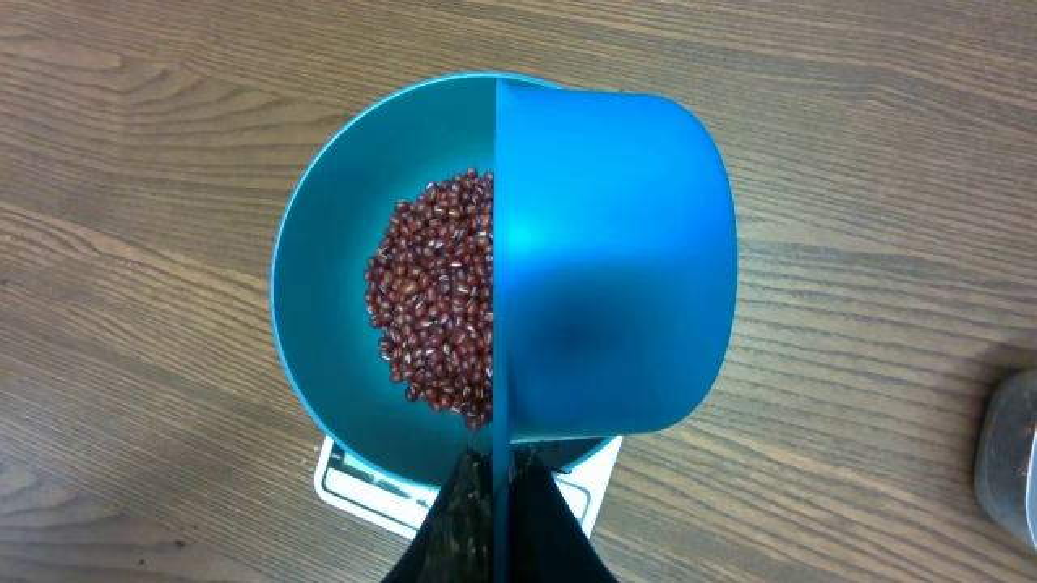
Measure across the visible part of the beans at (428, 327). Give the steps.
Physical span ~ 10.9 cm
Opposite edges: (428, 185), (428, 405)
Span in pixels = 405 - 185 = 220 px
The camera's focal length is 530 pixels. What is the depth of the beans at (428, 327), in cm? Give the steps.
Depth = focal length * physical span / span in pixels = 530 * 10.9 / 220 = 26.3 cm
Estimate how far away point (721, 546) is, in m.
0.27
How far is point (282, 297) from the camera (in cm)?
22.1
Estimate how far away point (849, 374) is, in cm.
27.4
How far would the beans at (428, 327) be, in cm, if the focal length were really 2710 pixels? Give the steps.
Depth = focal length * physical span / span in pixels = 2710 * 10.9 / 220 = 134.3 cm
